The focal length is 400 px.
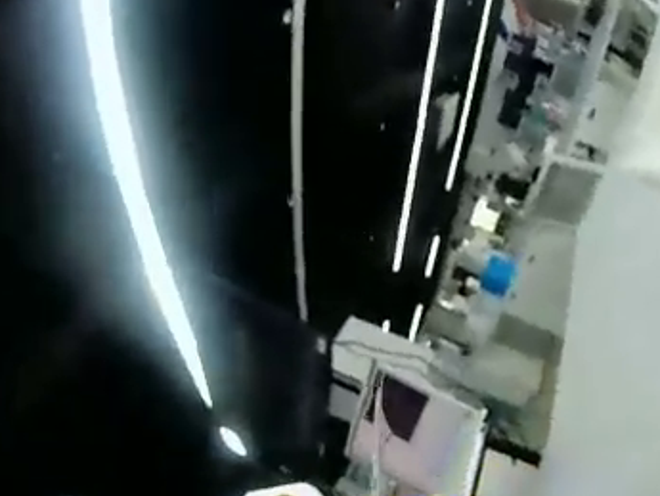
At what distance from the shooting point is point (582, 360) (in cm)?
62.5

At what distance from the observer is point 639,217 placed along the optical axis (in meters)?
0.568

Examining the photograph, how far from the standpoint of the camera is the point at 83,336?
6.815 feet

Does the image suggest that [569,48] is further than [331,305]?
No

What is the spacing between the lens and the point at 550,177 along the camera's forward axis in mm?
1877

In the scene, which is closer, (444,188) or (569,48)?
(569,48)

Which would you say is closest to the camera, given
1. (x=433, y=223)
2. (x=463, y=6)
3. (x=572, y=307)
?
(x=572, y=307)

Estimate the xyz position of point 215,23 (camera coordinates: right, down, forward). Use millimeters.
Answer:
(-749, -1453, 2239)

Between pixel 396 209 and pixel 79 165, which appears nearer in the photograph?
pixel 79 165

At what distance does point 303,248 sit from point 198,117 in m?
1.789

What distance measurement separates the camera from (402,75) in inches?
165.29

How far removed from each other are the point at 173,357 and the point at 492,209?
13.213ft

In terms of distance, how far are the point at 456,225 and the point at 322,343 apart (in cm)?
488.6

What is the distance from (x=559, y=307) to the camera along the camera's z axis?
260.6 cm

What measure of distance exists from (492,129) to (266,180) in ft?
9.833

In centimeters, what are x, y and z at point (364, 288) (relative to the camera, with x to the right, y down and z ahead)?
(42.9, 50.1, 504.7)

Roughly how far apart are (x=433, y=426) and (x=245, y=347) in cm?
42.0

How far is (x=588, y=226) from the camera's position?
98.6 cm

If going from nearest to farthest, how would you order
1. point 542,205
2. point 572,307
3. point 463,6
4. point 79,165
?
point 572,307 < point 79,165 < point 542,205 < point 463,6

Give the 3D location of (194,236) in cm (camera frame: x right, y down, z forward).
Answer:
(-96.7, -10.8, 279.4)

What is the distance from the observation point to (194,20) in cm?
211.5

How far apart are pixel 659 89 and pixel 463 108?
531.7cm

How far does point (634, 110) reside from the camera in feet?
2.570
